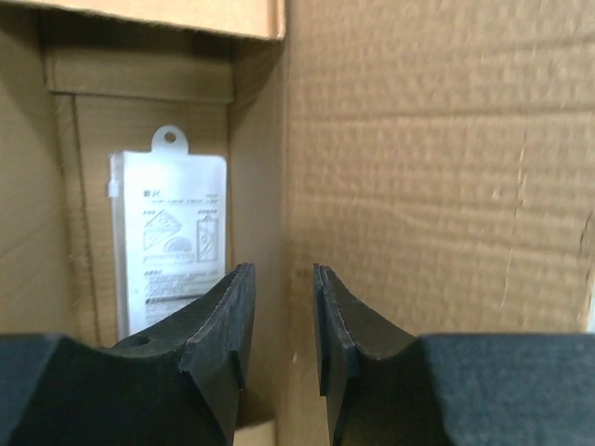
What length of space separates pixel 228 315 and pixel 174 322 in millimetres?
17

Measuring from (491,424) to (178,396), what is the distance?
0.049m

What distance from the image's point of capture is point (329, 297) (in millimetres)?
104

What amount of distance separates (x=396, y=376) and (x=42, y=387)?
0.037 meters

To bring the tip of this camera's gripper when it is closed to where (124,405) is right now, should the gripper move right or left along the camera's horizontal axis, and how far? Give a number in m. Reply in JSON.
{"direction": "left", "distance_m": 0.017}

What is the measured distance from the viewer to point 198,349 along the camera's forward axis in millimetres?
70

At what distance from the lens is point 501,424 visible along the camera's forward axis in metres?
0.029

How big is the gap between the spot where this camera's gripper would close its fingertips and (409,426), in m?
0.110

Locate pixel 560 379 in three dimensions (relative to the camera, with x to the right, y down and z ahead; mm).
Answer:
(23, 13, 31)

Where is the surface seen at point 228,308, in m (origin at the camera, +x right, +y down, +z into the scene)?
(-0.020, 0.022, 0.098)

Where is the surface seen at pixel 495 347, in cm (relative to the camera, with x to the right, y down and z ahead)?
(1.8, 1.1, 3.3)

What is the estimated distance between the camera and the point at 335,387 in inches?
3.35

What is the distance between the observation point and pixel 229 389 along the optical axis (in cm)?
10.0

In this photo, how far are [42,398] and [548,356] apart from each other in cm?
4.7

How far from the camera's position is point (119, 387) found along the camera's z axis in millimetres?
46

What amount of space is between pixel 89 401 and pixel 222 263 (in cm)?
21.5

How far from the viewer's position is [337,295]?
0.346ft

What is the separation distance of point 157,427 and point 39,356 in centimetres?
3.2

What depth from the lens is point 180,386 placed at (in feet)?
0.199

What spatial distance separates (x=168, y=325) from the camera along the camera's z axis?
0.084 metres
